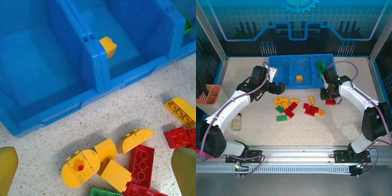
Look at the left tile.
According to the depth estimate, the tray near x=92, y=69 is 9.1 inches from the camera.
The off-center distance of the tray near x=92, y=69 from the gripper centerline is 0.1 inches to the left.
